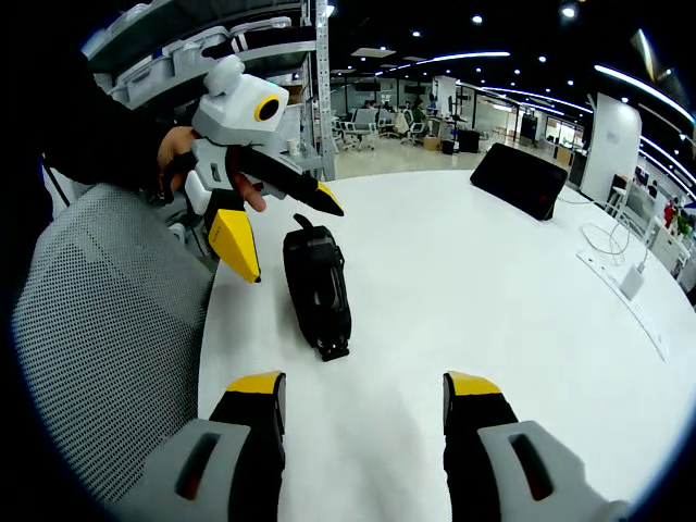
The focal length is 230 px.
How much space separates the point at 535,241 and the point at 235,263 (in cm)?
43.5

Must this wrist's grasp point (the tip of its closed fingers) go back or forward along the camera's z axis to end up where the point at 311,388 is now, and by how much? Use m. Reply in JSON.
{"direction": "forward", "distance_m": 0.042}

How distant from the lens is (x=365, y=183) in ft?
1.697

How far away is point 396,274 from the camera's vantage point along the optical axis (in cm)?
26.9

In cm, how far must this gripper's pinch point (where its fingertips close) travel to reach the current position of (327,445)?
7.2

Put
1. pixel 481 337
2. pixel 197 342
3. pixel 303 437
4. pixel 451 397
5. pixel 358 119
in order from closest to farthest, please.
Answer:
1. pixel 451 397
2. pixel 303 437
3. pixel 481 337
4. pixel 197 342
5. pixel 358 119

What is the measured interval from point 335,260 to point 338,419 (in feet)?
0.407

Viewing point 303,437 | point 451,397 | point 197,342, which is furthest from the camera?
point 197,342

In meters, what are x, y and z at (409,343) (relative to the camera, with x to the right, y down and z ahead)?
(0.048, 0.069, 0.197)

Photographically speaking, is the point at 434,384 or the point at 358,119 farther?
the point at 358,119

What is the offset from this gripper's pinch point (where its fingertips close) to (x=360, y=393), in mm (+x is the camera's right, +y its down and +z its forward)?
(-1, 38, 38)

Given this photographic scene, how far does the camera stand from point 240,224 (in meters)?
0.135

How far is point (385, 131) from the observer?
417.2cm

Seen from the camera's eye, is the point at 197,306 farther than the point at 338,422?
Yes

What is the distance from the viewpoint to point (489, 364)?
0.557ft

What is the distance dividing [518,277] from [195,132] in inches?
15.74

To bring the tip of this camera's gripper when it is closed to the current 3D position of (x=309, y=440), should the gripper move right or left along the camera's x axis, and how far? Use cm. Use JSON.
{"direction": "left", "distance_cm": 3.9}

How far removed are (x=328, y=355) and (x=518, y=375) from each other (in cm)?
17.5

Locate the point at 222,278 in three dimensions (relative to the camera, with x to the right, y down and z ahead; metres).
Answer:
(-0.183, 0.017, 0.277)

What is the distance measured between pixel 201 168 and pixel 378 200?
349mm

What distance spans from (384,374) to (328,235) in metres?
0.124

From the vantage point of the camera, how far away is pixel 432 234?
33.5 centimetres

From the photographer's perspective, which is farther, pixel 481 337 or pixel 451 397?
pixel 481 337

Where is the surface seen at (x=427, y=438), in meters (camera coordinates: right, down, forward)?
(0.052, 0.126, 0.129)

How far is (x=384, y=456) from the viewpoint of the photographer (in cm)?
12.2

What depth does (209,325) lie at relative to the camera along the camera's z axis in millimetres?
216

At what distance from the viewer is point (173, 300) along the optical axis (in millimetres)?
205
